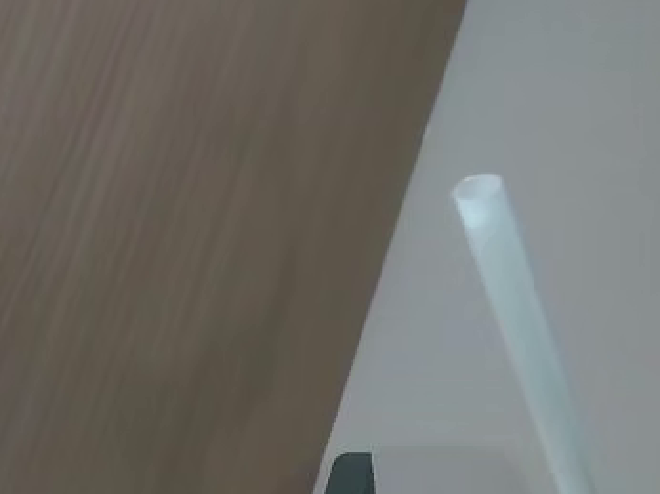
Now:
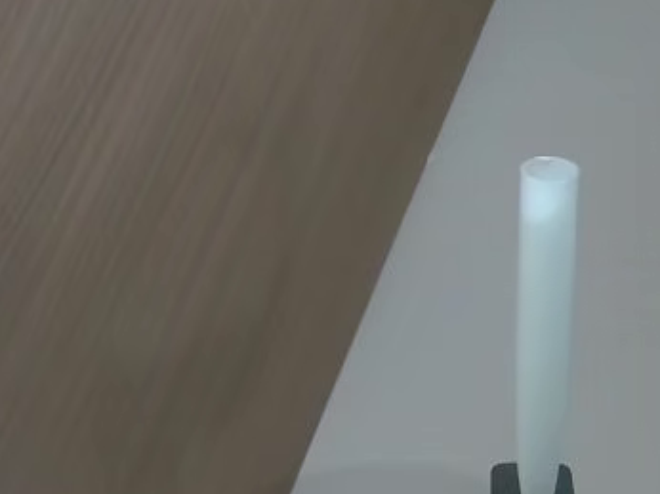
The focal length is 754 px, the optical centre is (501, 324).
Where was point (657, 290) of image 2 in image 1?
[656, 256]
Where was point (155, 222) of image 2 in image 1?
[159, 234]
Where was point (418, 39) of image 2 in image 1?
[401, 25]
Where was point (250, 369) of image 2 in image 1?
[266, 364]
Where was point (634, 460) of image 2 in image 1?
[645, 424]
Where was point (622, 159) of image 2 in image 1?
[613, 128]
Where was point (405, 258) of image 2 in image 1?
[408, 243]
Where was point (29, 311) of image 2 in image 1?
[48, 332]
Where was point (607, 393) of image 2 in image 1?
[614, 361]
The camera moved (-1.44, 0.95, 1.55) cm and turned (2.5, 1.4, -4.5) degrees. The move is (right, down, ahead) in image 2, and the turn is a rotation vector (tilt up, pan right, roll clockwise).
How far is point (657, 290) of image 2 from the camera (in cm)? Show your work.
In image 1: (656, 256)
Lens distortion: small
Without the rotation = (656, 256) rotated by (-2.5, -1.4, 4.5) degrees = (640, 301)
Shift in x = 640 − 657 = -17 px
Pixels from centre = 640 − 501 = 139 px
Depth = (focal length × move right − pixels from centre × move ahead) / shift = (754 × (-1.44) − 139 × 1.55) / (-17) = (-1085.76 − 215.45) / (-17) = -1301.21 / (-17) = 76.5 cm
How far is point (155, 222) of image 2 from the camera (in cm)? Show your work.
In image 1: (159, 234)
Lens distortion: small
Without the rotation = (159, 234) rotated by (-2.5, -1.4, 4.5) degrees = (145, 239)
Shift in y = 239 − 222 = 17 px
Pixels from centre = 239 − 324 = -85 px
Depth = (focal length × move down − pixels from centre × move ahead) / shift = (754 × 0.95 − (-85) × 1.55) / 17 = (716.3 − (-131.75)) / 17 = 848.05 / 17 = 49.9 cm
